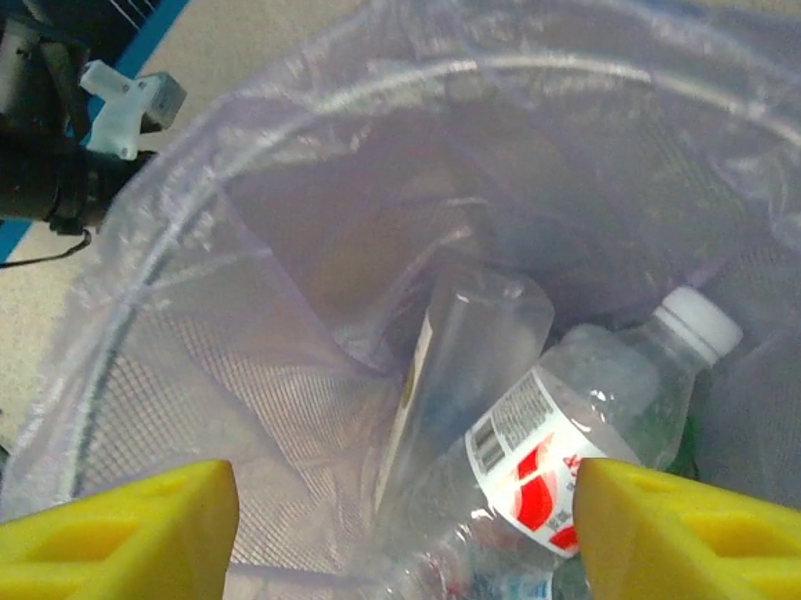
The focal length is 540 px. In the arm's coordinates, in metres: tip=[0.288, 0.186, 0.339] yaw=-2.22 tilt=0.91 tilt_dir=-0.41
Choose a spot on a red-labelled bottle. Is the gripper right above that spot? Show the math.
Red-labelled bottle: pixel (560, 461)
Going straight down, the gripper lands at: (509, 507)
Error right in the image ≈ 0.024 m
Error up in the image ≈ 0.017 m
Image right, in the arm's axes = (cos(yaw), sin(yaw)) = (cos(-2.22), sin(-2.22)) = (-0.605, -0.797)
Image up, in the arm's axes = (-sin(yaw), cos(yaw)) = (0.797, -0.605)
Move = error right · image right + error up · image up = 0.024 · (-0.605, -0.797) + 0.017 · (0.797, -0.605) = (-0.001, -0.029) m
Goal = tip + move = (0.288, 0.186) + (-0.001, -0.029) = (0.287, 0.157) m
Distance to move = √((-0.001)² + (-0.029)²) = 0.029 m
Lined up (within 0.02 m)? 0.029 ≥ 0.02, so no
